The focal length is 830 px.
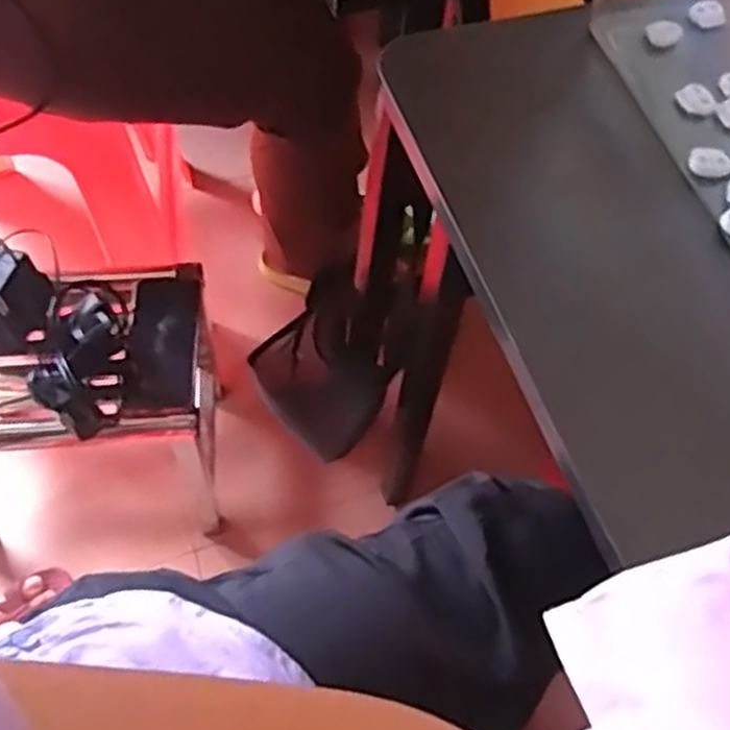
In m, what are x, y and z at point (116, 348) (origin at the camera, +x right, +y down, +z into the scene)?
(-0.256, -0.021, 0.861)

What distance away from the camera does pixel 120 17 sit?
0.773 metres

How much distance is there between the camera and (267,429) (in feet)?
3.972

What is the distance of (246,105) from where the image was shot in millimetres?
891

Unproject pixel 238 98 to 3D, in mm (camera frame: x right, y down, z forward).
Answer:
(-137, -292, 883)

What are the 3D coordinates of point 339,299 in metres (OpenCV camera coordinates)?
(-0.031, -0.083, 0.992)

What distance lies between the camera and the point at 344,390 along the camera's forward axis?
0.894 m

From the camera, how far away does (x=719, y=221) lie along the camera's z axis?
42.6cm

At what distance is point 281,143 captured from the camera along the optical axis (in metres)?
0.940

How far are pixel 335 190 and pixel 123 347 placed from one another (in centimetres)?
31.9

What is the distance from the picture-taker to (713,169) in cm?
44.2

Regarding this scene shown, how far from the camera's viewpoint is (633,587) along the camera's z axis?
13.30 inches

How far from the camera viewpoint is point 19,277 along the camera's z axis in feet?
2.733
